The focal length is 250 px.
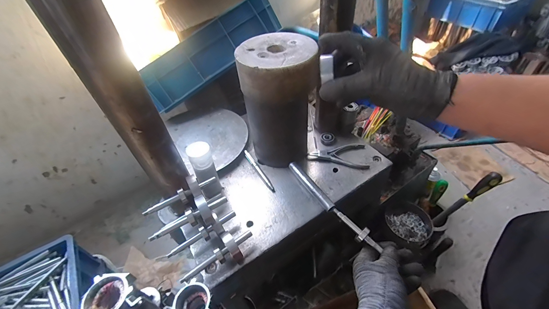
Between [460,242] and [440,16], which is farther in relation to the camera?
[440,16]

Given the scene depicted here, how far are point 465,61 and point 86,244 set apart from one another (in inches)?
67.83

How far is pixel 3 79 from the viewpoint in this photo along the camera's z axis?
692 millimetres

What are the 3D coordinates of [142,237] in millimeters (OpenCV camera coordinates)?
(-509, 320, 969)

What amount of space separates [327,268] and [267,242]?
415mm

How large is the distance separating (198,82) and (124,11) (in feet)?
0.904

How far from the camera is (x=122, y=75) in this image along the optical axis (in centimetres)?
32.5

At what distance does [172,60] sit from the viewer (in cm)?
64.9

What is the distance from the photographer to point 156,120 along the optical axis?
1.257ft

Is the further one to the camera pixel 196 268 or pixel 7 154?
pixel 7 154

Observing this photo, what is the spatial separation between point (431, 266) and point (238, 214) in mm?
701

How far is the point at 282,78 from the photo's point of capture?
410 millimetres

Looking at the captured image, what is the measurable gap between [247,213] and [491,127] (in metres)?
0.405

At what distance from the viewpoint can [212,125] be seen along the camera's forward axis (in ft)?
2.245

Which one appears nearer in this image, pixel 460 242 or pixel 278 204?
pixel 278 204

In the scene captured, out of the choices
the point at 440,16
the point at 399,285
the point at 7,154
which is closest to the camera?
the point at 399,285

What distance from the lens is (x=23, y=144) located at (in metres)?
0.804

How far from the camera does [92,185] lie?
100.1 cm

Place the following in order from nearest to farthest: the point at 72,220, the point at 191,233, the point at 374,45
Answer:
the point at 374,45
the point at 191,233
the point at 72,220

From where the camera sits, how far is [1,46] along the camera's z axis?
674mm

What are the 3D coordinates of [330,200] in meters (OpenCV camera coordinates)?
(0.109, 0.090, 0.492)

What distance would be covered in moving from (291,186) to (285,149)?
0.277 ft

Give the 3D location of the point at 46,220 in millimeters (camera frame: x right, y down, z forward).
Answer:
(-880, 255, 971)
